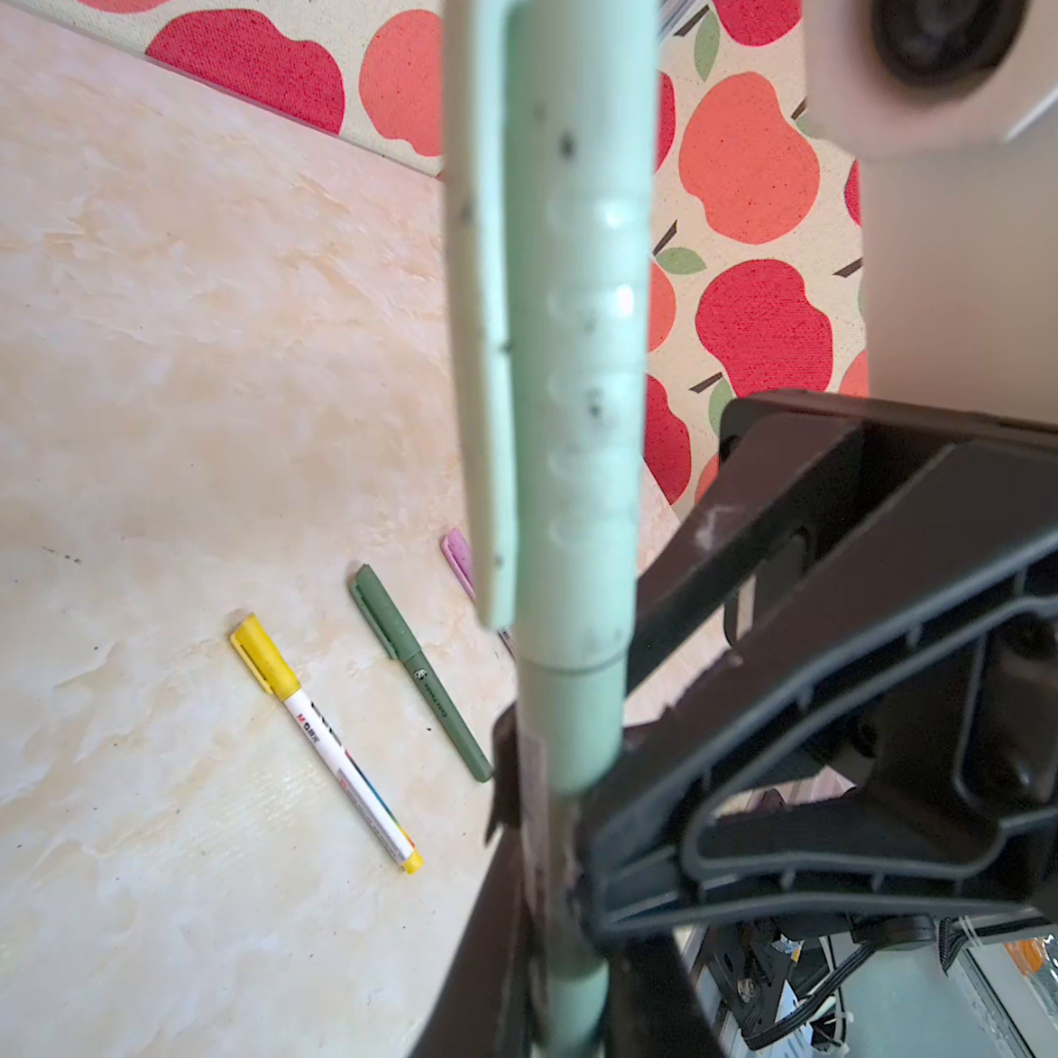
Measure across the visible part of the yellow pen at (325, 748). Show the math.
Actual size ~ 14.0 cm
Edges: (240, 626), (412, 872)
Size in pixels = sqrt((412 - 240)**2 + (872 - 626)**2) = 300 px
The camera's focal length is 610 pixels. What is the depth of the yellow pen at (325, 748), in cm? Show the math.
Depth = focal length * actual size / size in pixels = 610 * 14.0 / 300 = 28.5 cm
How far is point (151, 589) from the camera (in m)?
0.279
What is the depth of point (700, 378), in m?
0.771
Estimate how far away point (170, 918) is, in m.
0.228
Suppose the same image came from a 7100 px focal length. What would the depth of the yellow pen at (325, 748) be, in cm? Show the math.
Depth = focal length * actual size / size in pixels = 7100 * 14.0 / 300 = 331.3 cm
